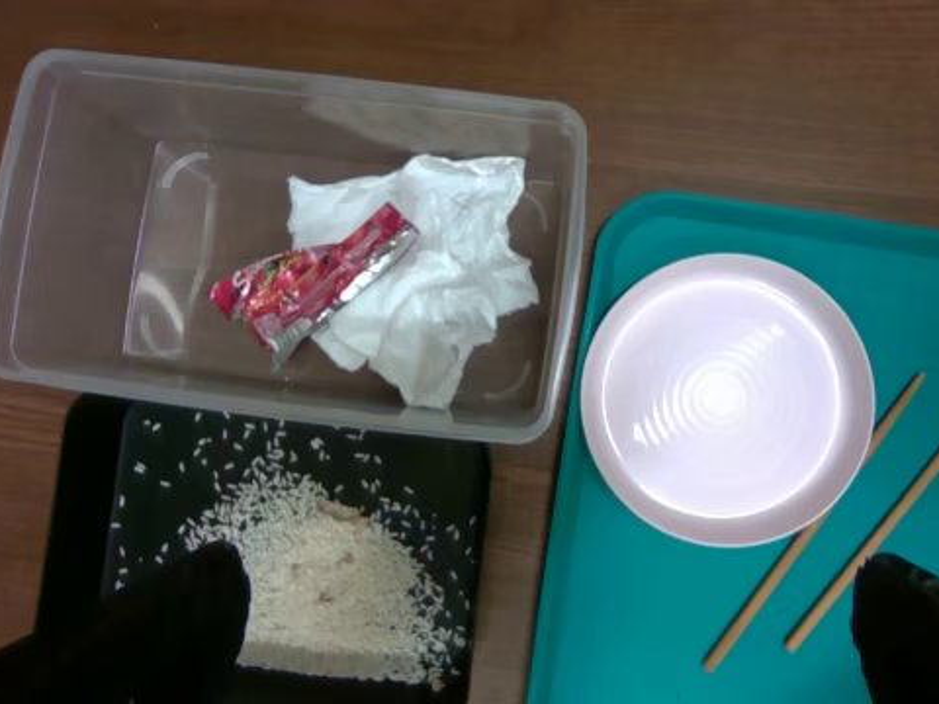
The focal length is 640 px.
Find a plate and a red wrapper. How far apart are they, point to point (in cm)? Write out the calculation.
Plate: at (728, 378), depth: about 42.3 cm
Red wrapper: at (284, 294), depth: about 40.5 cm
Difference across the image: about 29.3 cm
Depth difference = 42.3 - 40.5 = 1.8 cm
Total distance = sqrt(difference across the image^2 + depth difference^2) = sqrt(29.3^2 + 1.8^2) = 29.4 cm
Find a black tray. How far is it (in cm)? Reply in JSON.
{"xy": [441, 468], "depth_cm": 42.5}
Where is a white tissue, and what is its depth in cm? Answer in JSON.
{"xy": [419, 319], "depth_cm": 41.3}
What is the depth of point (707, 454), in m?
0.420
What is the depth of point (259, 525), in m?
0.426
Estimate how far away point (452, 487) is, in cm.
42.4
